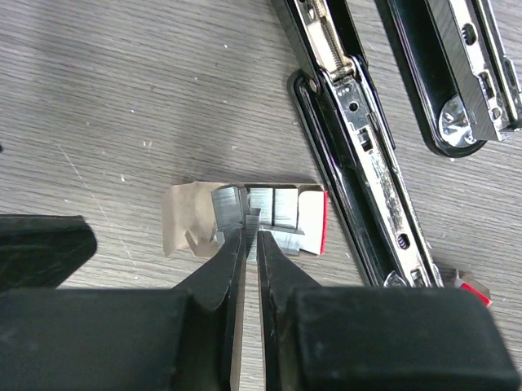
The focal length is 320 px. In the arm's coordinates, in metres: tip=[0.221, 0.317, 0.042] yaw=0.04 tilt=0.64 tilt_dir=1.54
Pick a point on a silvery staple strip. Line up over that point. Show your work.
Silvery staple strip: pixel (285, 197)
Going straight down, the gripper lands at: (251, 229)
Offset right in the picture ≈ 0.019 m
Offset up in the picture ≈ 0.014 m
Picture right, in the arm's axes = (cos(yaw), sin(yaw)) = (cos(0.04), sin(0.04)) = (0.999, 0.040)
Picture up, in the arm's axes = (-sin(yaw), cos(yaw)) = (-0.040, 0.999)
Move = offset right * picture right + offset up * picture up = 0.019 * (0.999, 0.040) + 0.014 * (-0.040, 0.999) = (0.018, 0.015) m
New position = tip + move = (0.221, 0.317) + (0.018, 0.015) = (0.239, 0.332) m
Distance to move = sqrt(0.018^2 + 0.015^2) = 0.023 m
Lined up before the move (within 0.02 m)? 0.023 >= 0.02, so no
